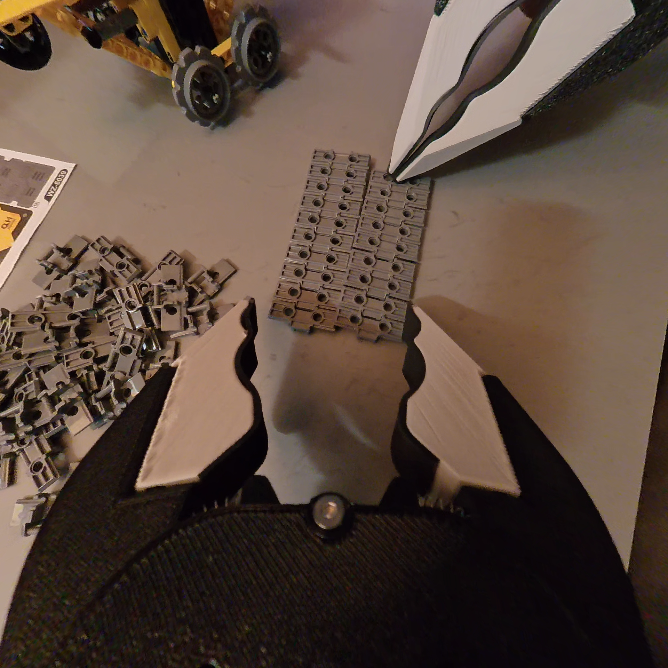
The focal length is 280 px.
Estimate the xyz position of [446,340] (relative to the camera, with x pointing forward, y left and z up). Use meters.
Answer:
(0.105, -0.042, -0.002)

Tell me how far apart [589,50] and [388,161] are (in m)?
0.100

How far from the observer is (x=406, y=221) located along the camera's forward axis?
17.2cm

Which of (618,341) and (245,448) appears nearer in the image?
(245,448)

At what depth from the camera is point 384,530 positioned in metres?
0.049

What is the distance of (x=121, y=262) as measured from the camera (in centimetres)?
16.5

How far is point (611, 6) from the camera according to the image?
0.344ft

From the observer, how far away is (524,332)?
15.4cm

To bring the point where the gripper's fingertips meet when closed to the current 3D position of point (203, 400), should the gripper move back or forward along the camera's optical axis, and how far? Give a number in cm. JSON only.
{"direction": "back", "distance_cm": 7.3}

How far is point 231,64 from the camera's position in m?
0.211

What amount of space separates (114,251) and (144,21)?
5.44 inches

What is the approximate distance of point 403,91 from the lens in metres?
0.204

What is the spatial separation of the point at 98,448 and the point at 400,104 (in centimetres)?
25.6

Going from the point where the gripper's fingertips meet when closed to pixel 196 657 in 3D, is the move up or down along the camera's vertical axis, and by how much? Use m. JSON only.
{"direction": "down", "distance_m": 0.057}

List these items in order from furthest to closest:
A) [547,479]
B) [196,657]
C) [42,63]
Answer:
[42,63], [547,479], [196,657]

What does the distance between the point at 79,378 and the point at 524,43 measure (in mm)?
261

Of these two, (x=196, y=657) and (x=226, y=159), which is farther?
(x=226, y=159)

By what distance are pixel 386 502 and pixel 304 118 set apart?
0.808ft

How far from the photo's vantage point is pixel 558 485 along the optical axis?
0.060 m

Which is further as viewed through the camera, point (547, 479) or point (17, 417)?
point (17, 417)

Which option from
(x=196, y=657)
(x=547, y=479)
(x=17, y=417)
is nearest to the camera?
(x=196, y=657)

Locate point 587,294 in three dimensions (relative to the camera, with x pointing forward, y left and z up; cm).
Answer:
(15.8, -14.3, 2.3)

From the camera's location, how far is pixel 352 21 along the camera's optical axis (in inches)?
8.87

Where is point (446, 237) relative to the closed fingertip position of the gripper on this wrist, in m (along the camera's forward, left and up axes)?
(0.019, -0.069, 0.045)

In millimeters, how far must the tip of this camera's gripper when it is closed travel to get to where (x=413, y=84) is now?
117

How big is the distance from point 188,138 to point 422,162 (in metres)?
0.164

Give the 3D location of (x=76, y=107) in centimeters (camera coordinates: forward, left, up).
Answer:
(21.0, 19.3, 17.0)
